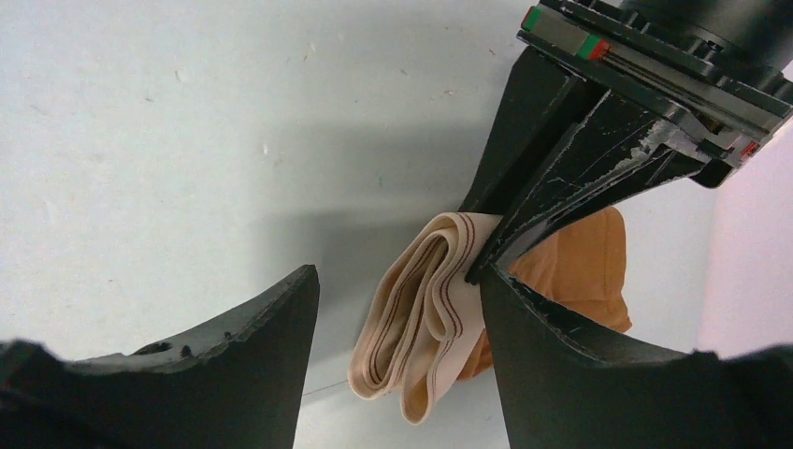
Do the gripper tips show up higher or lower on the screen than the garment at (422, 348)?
higher

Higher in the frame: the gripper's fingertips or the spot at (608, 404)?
the gripper's fingertips

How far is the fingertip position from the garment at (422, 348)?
30 mm

